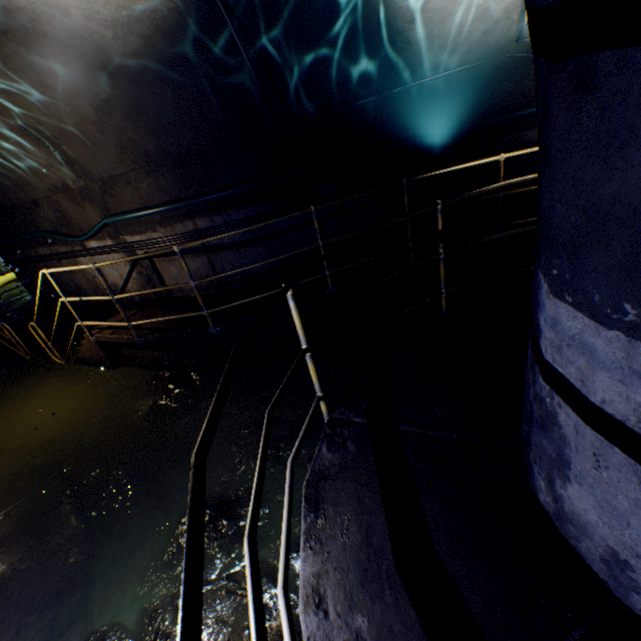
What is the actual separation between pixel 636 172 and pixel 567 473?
131 centimetres

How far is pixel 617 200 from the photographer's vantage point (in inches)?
34.8

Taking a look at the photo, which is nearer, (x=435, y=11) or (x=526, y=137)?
(x=435, y=11)

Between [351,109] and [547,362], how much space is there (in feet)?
17.0

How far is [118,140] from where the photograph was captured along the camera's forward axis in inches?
181

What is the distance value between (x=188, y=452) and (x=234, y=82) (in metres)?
4.90

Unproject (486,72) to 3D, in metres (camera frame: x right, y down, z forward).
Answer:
(2.59, -3.88, 5.01)

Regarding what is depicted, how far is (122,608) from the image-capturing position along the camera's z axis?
8.91 feet

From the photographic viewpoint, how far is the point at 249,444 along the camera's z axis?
3.76 meters

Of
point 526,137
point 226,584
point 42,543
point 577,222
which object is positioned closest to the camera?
point 577,222

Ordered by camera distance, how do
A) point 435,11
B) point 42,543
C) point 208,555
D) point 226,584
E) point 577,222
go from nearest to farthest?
point 577,222, point 226,584, point 208,555, point 42,543, point 435,11

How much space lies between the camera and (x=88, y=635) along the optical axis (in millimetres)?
2463

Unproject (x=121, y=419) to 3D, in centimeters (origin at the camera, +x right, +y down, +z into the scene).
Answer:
(-309, 153, 498)

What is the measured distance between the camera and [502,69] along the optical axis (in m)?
4.96

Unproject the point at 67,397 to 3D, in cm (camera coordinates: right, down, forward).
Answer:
(-468, 142, 593)

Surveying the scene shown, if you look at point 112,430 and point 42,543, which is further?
point 112,430

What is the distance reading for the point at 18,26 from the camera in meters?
3.25

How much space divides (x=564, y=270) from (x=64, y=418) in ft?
22.6

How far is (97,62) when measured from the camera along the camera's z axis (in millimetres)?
3721

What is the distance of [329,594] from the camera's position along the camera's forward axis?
166cm

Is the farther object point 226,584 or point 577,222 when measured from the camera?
point 226,584

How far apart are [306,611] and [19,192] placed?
8.40m

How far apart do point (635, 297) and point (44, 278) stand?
10624 millimetres
